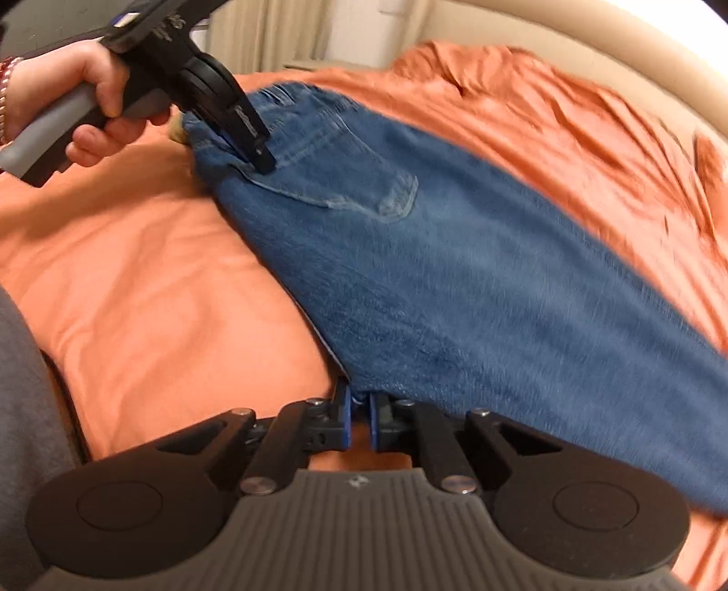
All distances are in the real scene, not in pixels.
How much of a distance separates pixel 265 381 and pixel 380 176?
0.603 ft

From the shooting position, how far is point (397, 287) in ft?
0.526

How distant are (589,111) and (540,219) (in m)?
0.667

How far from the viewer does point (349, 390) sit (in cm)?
12.2

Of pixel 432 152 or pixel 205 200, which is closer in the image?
pixel 205 200

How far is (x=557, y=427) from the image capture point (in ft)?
0.398

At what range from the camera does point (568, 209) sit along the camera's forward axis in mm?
314

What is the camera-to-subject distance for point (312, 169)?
240mm

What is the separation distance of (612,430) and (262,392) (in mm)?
167

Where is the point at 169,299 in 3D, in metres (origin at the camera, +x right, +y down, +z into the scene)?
(-0.092, -0.003, 0.146)

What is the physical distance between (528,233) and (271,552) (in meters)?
0.261

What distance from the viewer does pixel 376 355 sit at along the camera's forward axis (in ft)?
0.453

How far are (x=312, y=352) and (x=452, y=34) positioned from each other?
130.3 cm

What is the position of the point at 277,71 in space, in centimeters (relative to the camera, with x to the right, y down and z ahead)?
(-34.2, -97.3, 112.6)

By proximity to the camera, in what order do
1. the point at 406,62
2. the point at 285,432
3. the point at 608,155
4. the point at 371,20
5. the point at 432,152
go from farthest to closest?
the point at 371,20 > the point at 406,62 > the point at 608,155 > the point at 432,152 > the point at 285,432

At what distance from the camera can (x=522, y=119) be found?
58.3 cm

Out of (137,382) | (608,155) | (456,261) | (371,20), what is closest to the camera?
(137,382)

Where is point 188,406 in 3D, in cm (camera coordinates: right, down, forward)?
(-6.6, 3.9, 11.4)

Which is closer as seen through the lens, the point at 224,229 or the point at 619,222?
the point at 224,229

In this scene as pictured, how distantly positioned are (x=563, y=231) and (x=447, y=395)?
0.204 m

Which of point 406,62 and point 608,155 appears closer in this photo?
point 608,155

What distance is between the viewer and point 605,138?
557 millimetres

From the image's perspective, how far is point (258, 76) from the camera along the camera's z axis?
454mm
